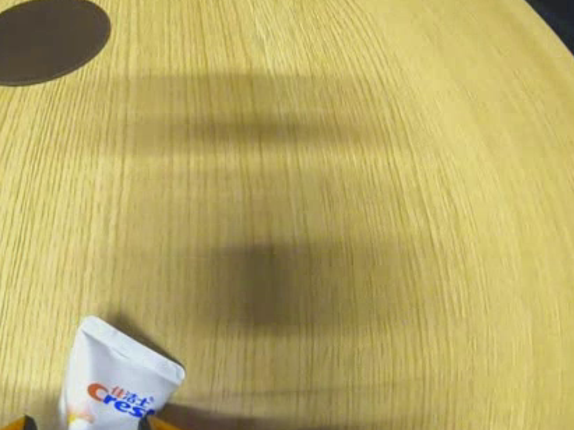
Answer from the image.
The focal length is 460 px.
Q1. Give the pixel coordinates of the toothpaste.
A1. [104, 420]

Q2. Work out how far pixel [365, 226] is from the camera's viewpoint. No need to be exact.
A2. 20 centimetres

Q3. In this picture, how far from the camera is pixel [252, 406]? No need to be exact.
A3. 15 centimetres

